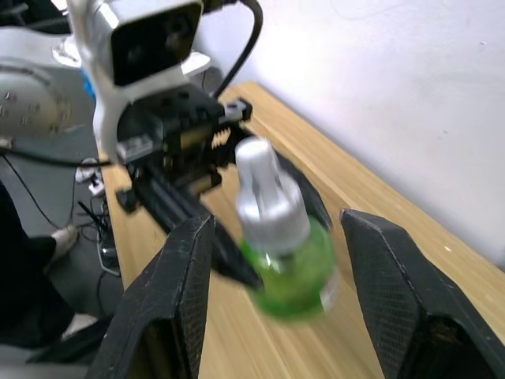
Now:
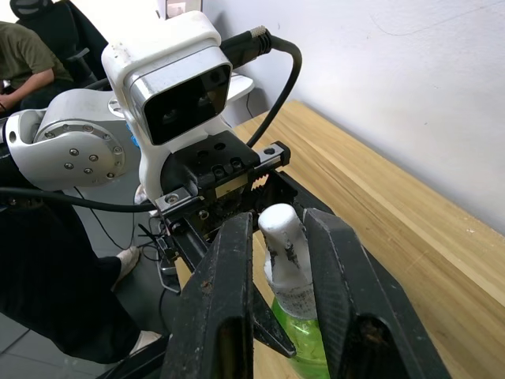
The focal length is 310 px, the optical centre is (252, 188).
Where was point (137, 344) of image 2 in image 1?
[70, 327]
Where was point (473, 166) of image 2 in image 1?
[409, 150]
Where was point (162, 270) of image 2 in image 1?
[103, 252]
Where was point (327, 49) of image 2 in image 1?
[284, 29]
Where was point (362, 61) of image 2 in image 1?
[317, 43]
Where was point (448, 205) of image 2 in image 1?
[385, 186]
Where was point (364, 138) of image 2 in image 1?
[314, 122]
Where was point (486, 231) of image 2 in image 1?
[416, 211]
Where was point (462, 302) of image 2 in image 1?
hidden
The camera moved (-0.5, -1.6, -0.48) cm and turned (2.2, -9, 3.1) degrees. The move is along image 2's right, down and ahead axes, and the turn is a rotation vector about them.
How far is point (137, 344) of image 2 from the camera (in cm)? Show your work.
In image 1: (70, 327)
Lens distortion: small
Without the rotation = (70, 327) rotated by (-2.2, 9, -3.1) degrees = (135, 339)
Shift in y = 339 - 344 = -5 px, too small to triangulate
Depth: about 90.9 cm
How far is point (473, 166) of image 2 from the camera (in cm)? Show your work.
In image 1: (409, 150)
Lens distortion: small
Without the rotation = (409, 150) rotated by (-2.2, 9, -3.1) degrees = (473, 148)
Shift in y = 148 - 166 = -18 px
Pixels from centre = 148 - 188 = -40 px
Depth = (focal length * move down - pixels from centre * move ahead) / shift = (310 * (-1.6) - (-40) * (-0.48)) / (-18) = (-496 - 19.2) / (-18) = -515.2 / (-18) = 28.6 cm
